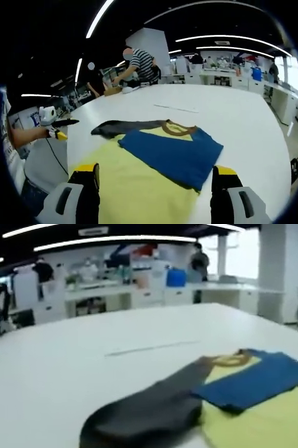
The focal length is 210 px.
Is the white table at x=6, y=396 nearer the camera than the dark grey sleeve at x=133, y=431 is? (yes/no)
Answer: no
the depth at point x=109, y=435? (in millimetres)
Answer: 229 mm
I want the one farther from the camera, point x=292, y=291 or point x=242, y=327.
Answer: point x=292, y=291
